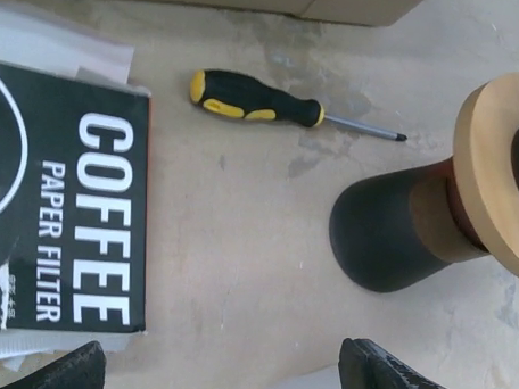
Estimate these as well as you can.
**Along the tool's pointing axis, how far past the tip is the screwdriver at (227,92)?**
21.8 centimeters.

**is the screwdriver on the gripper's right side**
No.

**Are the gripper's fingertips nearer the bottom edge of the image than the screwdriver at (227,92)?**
Yes.

